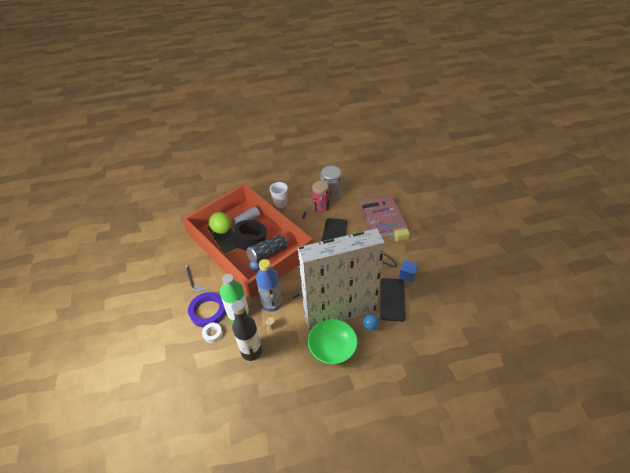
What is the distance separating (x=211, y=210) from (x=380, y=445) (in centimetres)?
93.6

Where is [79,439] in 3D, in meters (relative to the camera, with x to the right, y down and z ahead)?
(-0.585, 0.503, 1.078)

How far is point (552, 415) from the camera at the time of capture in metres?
1.08

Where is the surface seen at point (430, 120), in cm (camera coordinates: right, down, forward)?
(51.9, -52.3, 195.5)

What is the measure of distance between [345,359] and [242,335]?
0.28 meters

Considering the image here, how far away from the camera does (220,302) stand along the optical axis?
130.8 cm

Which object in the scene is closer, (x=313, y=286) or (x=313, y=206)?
(x=313, y=286)

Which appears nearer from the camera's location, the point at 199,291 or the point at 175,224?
the point at 199,291

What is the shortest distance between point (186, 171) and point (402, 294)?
1012 millimetres

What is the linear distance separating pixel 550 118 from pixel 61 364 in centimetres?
208.7

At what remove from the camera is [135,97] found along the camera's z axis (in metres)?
2.18

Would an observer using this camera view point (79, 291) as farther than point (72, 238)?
No

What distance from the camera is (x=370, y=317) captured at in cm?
123.2

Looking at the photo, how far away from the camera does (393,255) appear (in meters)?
1.44

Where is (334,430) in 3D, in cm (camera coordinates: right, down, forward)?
(4.8, 47.7, 107.2)

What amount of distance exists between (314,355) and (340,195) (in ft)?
2.15

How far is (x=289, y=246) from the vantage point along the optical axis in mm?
1476

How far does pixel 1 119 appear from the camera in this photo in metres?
2.09

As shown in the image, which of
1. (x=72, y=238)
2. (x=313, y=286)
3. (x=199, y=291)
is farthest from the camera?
(x=72, y=238)

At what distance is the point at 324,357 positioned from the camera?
1194 millimetres

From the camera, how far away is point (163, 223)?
1575 mm

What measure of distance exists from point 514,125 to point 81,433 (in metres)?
1.94

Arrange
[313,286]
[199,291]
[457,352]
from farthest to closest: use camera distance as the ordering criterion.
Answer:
[199,291] > [457,352] > [313,286]
